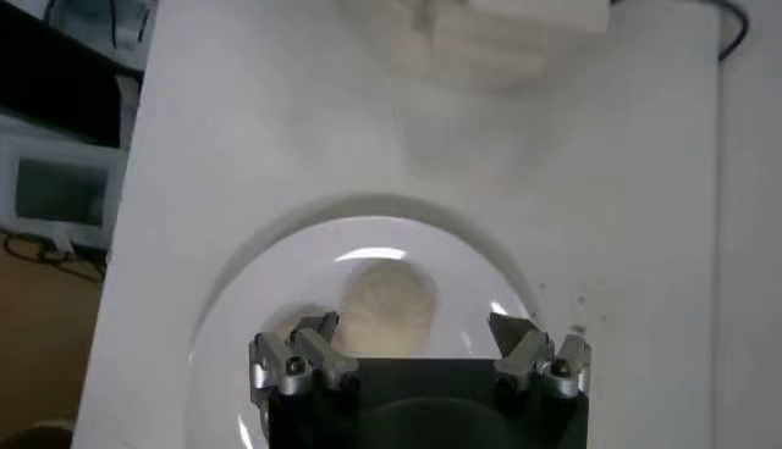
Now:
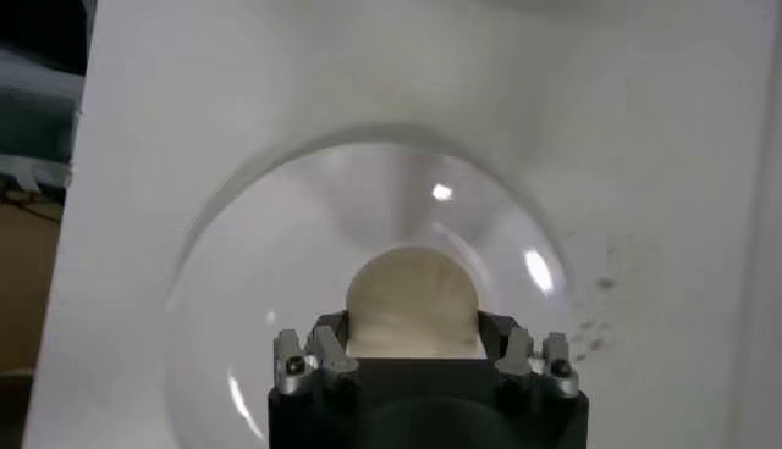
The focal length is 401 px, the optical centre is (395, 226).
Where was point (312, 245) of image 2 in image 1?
[312, 300]
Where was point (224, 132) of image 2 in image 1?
[237, 207]
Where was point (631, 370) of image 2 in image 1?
[609, 405]
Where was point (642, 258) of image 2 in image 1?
[610, 299]
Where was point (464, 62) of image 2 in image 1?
[439, 138]
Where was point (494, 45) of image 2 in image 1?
[463, 122]
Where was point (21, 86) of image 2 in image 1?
[63, 159]
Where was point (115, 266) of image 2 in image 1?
[146, 324]
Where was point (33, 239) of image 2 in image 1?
[64, 295]
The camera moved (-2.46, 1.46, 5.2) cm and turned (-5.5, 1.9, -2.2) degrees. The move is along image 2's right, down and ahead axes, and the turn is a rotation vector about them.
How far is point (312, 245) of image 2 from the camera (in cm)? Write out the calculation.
In image 1: (312, 300)
Lens distortion: small
Without the rotation = (312, 300) rotated by (5.5, -1.9, 2.2) degrees = (297, 258)
Disparity in x = 297 − 312 = -15 px
Pixels from centre = 297 − 395 = -98 px
Depth = (focal length × move right − pixels from centre × move ahead) ÷ disparity = (401 × (-2.46) − (-98) × 5.2) ÷ (-15) = (-986.46 − (-509.6)) ÷ (-15) = -476.86 ÷ (-15) = 31.8 cm
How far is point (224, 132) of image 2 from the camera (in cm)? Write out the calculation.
In image 1: (237, 207)
Lens distortion: small
Without the rotation = (237, 207) rotated by (5.5, -1.9, 2.2) degrees = (221, 161)
Disparity in y = 161 − 132 = 29 px
Pixels from centre = 161 − 226 = -65 px
Depth = (focal length × move down − pixels from centre × move ahead) ÷ disparity = (401 × 1.46 − (-65) × 5.2) ÷ 29 = (585.46 − (-338)) ÷ 29 = 923.46 ÷ 29 = 31.8 cm
